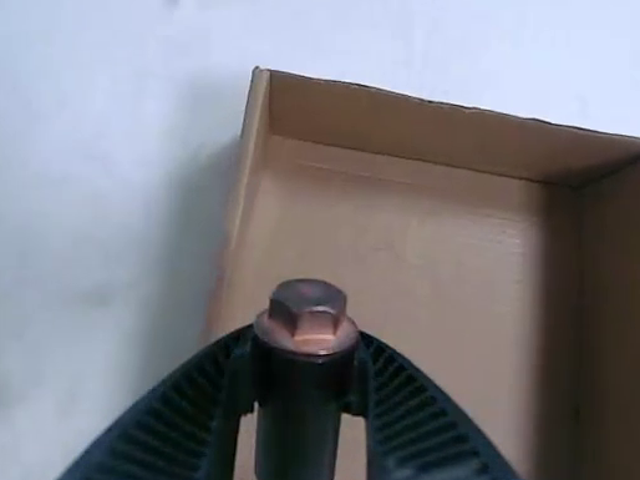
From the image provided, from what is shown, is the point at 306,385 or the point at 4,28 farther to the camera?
the point at 4,28

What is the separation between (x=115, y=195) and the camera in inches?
8.61

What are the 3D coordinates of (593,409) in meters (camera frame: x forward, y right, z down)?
(0.221, 0.108, 0.067)

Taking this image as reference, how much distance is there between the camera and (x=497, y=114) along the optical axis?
0.193m

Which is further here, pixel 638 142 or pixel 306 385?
pixel 638 142

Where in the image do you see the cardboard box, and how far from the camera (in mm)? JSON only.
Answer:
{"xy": [412, 119], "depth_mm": 202}

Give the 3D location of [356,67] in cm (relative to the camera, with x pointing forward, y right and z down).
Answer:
(24.4, 1.6, -7.4)

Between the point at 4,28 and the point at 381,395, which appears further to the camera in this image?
the point at 4,28

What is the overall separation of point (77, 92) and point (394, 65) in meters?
0.132

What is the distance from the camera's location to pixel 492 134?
0.676ft

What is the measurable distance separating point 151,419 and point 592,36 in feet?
0.858

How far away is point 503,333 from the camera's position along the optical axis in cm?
22.8

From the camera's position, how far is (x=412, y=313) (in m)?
0.225

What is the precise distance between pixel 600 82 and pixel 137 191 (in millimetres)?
210

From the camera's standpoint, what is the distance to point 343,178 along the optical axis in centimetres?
23.1

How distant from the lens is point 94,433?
200 mm

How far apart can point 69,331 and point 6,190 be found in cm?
5.9

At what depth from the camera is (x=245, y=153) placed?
180 mm
